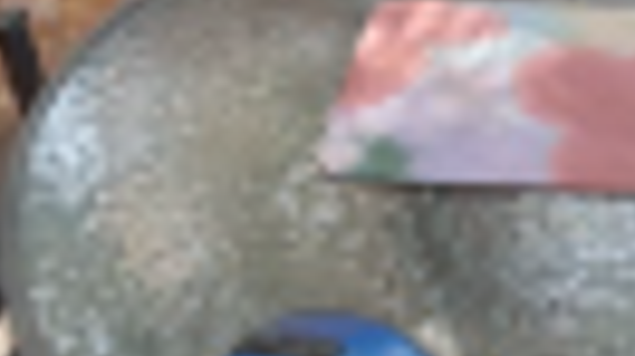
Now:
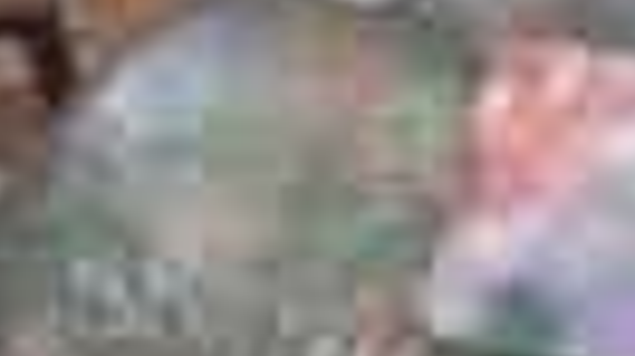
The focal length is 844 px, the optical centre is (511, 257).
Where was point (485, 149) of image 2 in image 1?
[363, 67]
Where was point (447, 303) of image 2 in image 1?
[335, 155]
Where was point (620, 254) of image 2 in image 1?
[455, 119]
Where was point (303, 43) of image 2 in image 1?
[228, 16]
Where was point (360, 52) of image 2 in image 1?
[273, 18]
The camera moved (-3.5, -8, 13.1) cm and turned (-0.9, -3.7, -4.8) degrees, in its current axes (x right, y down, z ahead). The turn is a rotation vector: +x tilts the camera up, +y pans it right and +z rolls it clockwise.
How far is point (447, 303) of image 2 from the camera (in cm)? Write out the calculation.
In image 1: (335, 155)
Lens distortion: small
Without the rotation = (335, 155) rotated by (0.9, 3.7, 4.8) degrees = (400, 131)
Shift in y = 131 - 303 = -172 px
Pixels from centre = 131 - 257 = -126 px
Depth = (focal length * move down - pixels from centre * move ahead) / shift = (844 * (-8) - (-126) * 13.1) / (-172) = (-6752 - (-1650.6)) / (-172) = -5101.4 / (-172) = 29.7 cm
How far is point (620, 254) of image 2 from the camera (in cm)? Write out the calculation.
In image 1: (455, 119)
Lens distortion: small
Without the rotation = (455, 119) rotated by (0.9, 3.7, 4.8) degrees = (522, 104)
Shift in y = 104 - 254 = -150 px
Pixels from centre = 104 - 257 = -153 px
Depth = (focal length * move down - pixels from centre * move ahead) / shift = (844 * (-8) - (-153) * 13.1) / (-150) = (-6752 - (-2004.3)) / (-150) = -4747.7 / (-150) = 31.7 cm
